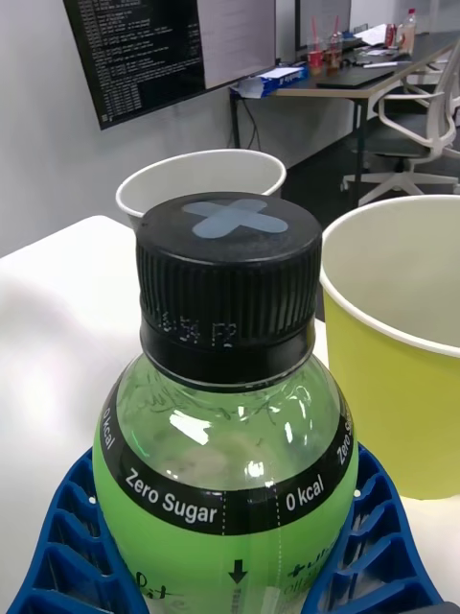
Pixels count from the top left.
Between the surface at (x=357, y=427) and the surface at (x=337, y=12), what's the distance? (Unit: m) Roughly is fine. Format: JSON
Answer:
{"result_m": 2.85}
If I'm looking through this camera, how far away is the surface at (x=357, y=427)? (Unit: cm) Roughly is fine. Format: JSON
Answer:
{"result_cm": 34}
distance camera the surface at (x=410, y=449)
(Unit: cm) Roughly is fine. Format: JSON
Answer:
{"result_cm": 31}
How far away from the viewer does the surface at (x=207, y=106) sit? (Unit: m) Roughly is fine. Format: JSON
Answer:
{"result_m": 2.15}
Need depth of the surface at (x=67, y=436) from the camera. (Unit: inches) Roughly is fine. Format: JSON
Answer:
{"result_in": 19}
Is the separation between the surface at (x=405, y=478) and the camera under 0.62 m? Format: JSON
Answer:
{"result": true}
